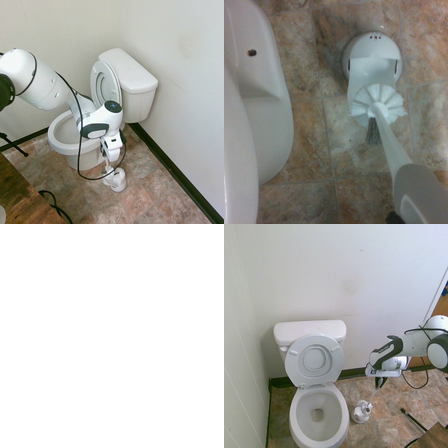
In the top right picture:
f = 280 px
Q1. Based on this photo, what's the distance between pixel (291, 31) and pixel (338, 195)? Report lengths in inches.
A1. 14.9 in

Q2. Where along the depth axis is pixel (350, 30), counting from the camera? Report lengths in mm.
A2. 604 mm

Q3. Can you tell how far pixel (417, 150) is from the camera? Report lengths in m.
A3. 0.614 m

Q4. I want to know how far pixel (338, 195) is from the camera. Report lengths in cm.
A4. 64.2 cm

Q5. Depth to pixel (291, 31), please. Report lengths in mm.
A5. 616 mm

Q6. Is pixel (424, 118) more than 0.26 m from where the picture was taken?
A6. Yes

